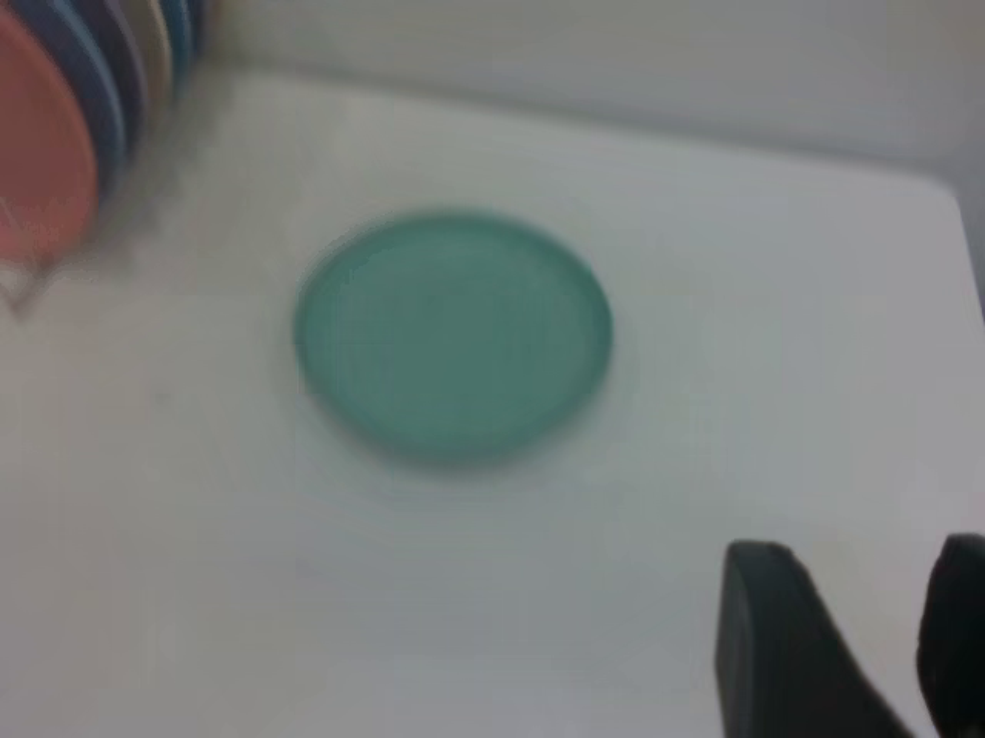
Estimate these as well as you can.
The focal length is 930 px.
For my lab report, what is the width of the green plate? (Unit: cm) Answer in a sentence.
The estimated width of the green plate is 20.3 centimetres.

